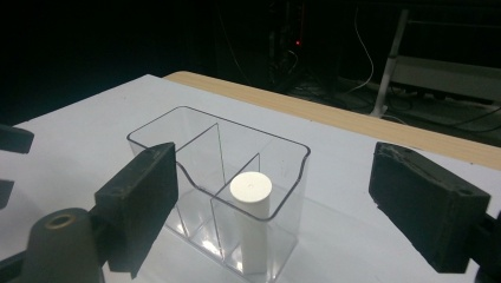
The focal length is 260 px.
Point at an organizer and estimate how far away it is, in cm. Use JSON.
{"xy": [223, 149], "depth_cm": 22.5}
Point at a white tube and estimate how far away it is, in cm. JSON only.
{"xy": [251, 185], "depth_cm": 17.9}
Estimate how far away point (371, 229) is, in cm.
23.4
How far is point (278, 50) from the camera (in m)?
1.692
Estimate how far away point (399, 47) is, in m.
1.399
